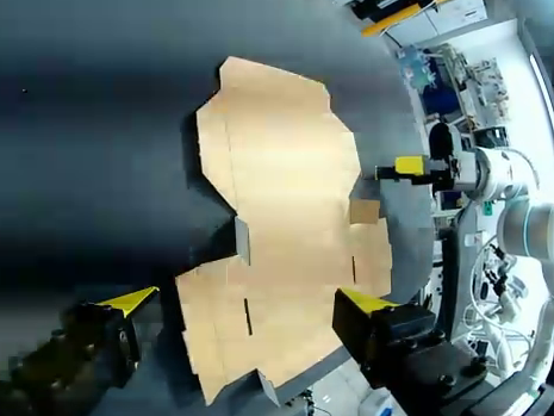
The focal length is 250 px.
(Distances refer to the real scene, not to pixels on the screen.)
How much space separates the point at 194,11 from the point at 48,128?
0.222 m

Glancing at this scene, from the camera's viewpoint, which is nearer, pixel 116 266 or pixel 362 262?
pixel 116 266

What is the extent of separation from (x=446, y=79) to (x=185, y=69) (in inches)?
183.11

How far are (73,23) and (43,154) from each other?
0.148 metres

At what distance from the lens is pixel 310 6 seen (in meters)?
0.389

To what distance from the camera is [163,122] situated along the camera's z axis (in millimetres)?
204

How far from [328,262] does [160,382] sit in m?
0.248

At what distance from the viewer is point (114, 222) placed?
17.2 cm

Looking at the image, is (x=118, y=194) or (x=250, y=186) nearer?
(x=118, y=194)

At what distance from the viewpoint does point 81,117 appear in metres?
0.155

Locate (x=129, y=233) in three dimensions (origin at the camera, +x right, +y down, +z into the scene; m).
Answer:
(-0.119, 0.021, 0.179)

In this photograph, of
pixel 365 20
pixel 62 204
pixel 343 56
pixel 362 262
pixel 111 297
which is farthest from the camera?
pixel 365 20

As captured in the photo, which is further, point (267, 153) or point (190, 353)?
point (267, 153)

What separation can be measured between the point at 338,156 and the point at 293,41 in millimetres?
197

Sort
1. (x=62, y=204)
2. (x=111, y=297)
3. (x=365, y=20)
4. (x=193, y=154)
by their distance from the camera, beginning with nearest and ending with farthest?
(x=62, y=204)
(x=111, y=297)
(x=193, y=154)
(x=365, y=20)

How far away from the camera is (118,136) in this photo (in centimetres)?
17.7

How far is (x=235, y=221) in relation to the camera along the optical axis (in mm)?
241

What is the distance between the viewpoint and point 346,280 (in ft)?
1.150

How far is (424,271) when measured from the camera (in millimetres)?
606

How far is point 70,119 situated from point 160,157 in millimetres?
91

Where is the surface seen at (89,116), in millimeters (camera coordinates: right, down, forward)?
(-156, -78, 160)

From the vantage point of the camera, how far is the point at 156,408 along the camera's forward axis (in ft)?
0.553

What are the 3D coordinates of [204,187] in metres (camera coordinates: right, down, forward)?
(-0.067, -0.019, 0.227)
